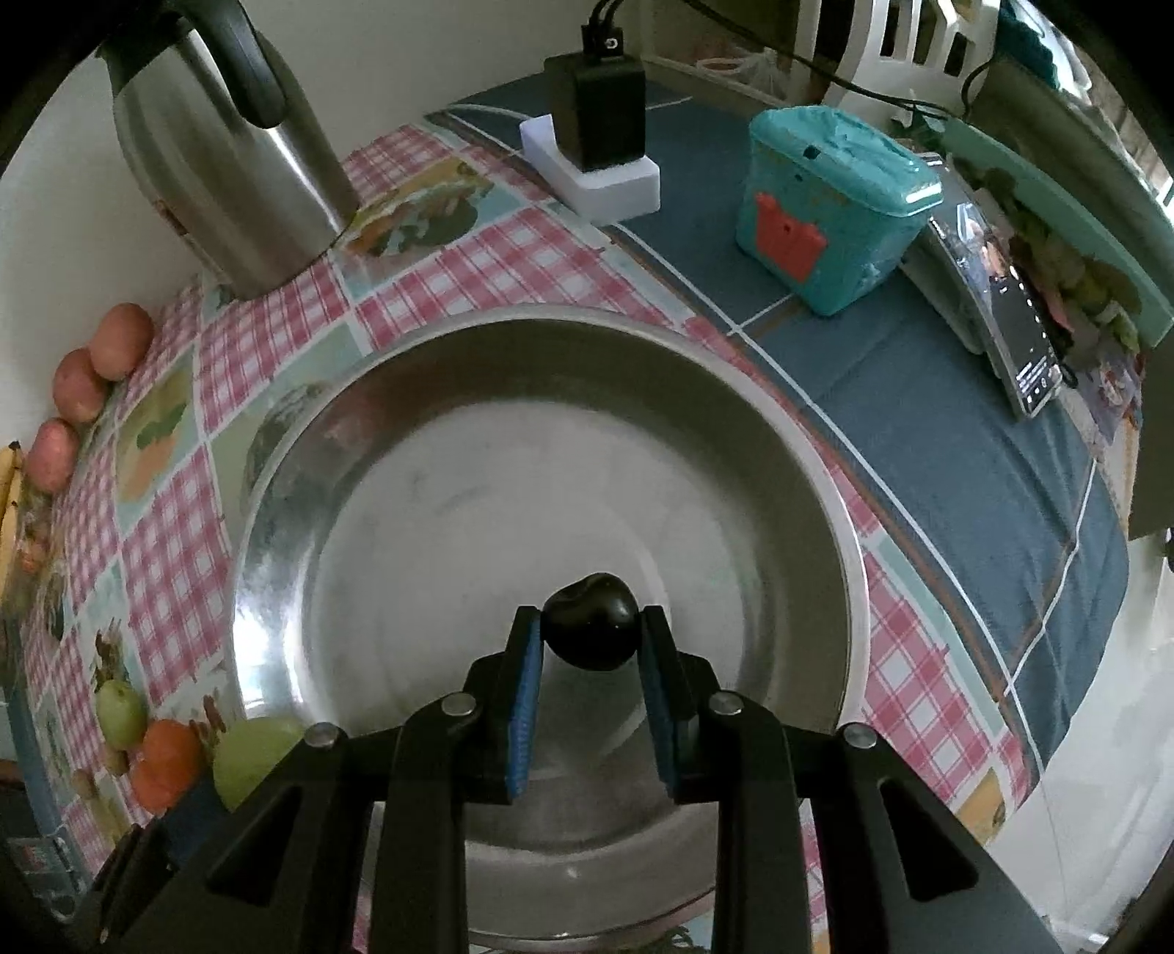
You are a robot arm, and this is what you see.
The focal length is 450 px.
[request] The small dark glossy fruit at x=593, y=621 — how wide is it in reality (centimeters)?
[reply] 2.5 cm
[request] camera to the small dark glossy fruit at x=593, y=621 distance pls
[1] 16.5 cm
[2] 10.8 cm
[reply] 2
